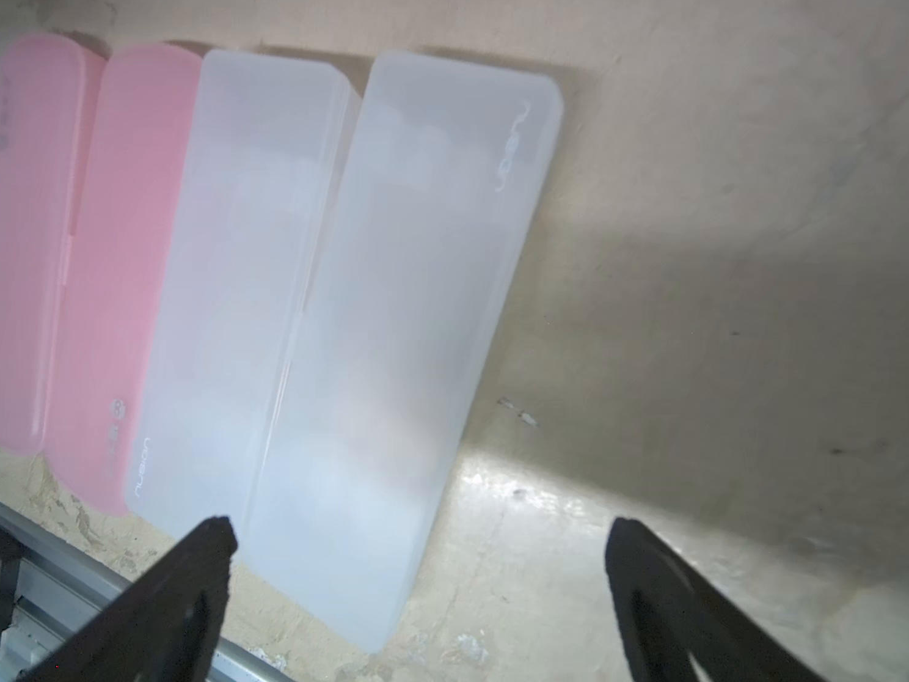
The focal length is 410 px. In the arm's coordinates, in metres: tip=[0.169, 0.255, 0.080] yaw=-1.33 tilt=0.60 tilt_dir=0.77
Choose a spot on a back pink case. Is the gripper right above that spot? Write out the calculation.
Back pink case: pixel (49, 74)
Spot straight below the gripper: (482, 460)
Gap right in the picture ≈ -0.228 m
Gap up in the picture ≈ 0.177 m
Picture right, in the arm's axes = (cos(yaw), sin(yaw)) = (cos(-1.33), sin(-1.33)) = (0.238, -0.971)
Picture up, in the arm's axes = (-sin(yaw), cos(yaw)) = (0.971, 0.238)
Move = gap right × picture right + gap up × picture up = -0.228 × (0.238, -0.971) + 0.177 × (0.971, 0.238) = (0.118, 0.264) m
Goal = tip + move = (0.169, 0.255) + (0.118, 0.264) = (0.287, 0.519) m
Distance to move = √(0.118² + 0.264²) = 0.289 m
Lined up (within 0.02 m)? 0.289 ≥ 0.02, so no
